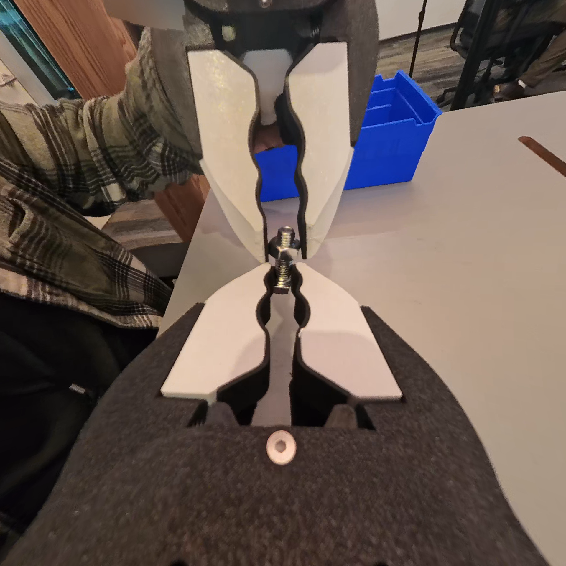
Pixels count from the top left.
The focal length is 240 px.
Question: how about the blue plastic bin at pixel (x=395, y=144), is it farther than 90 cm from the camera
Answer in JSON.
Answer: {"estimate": false}

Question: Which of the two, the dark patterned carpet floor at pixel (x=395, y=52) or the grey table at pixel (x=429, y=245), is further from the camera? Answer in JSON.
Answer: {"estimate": "dark patterned carpet floor"}

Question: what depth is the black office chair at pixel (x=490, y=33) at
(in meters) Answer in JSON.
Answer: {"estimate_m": 0.809}

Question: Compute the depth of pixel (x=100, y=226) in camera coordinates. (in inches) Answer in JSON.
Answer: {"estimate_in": 75.5}

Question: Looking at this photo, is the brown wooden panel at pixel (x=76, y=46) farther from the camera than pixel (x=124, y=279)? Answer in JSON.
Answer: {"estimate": true}

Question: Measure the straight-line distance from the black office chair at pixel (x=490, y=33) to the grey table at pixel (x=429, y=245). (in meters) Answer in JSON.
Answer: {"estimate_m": 1.067}

